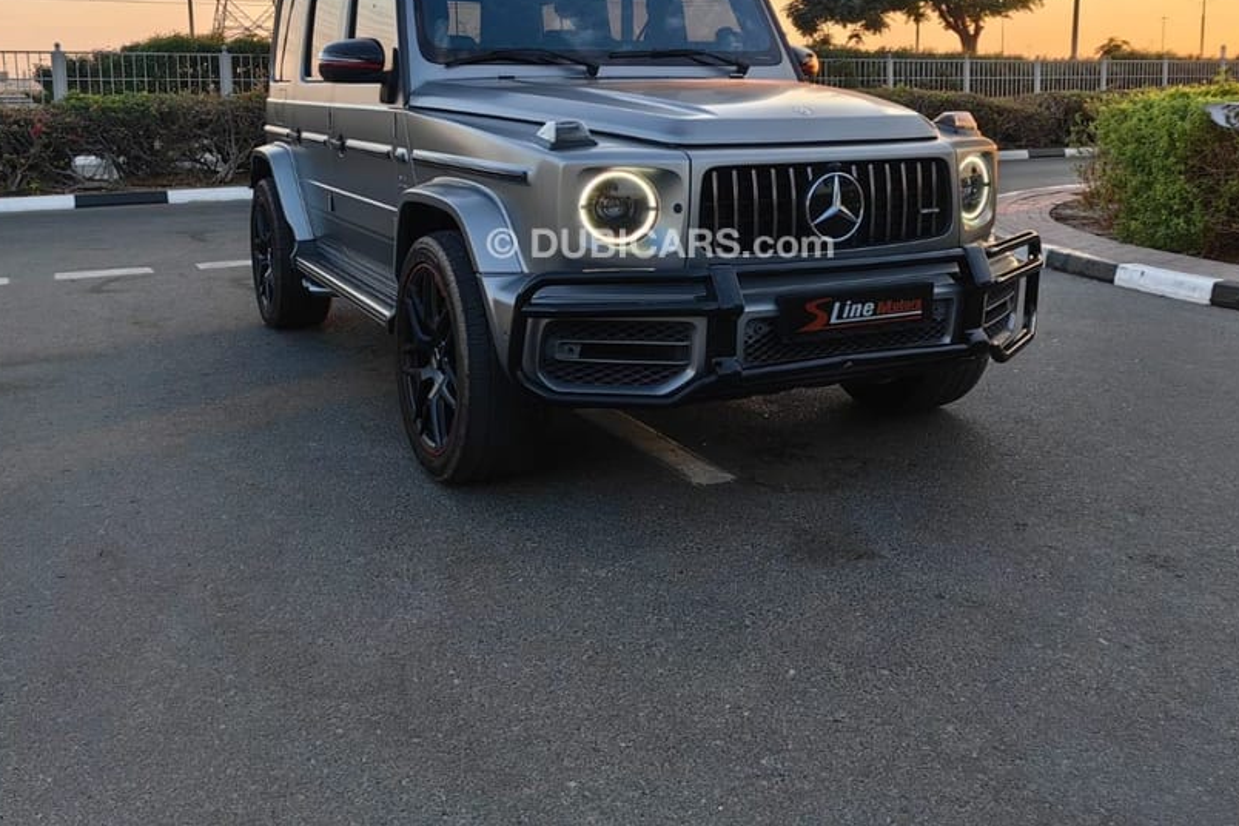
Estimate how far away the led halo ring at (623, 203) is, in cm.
337.9
